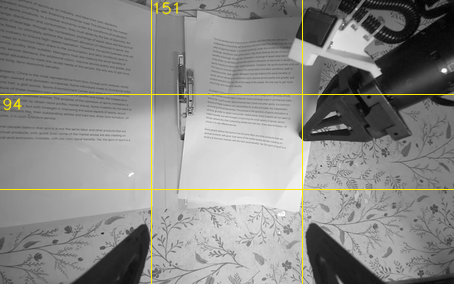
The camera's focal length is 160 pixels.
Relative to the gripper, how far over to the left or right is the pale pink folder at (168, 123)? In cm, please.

left: 9.7

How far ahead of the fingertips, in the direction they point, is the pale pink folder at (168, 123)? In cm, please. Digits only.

19.7

